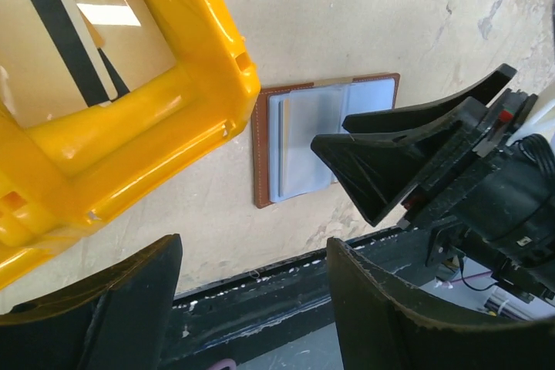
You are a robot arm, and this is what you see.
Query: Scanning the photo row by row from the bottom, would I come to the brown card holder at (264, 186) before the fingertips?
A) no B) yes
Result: A)
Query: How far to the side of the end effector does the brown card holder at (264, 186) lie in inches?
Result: Right 0.1 inches.
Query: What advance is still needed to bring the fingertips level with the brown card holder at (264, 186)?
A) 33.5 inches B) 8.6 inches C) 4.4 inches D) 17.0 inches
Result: C)
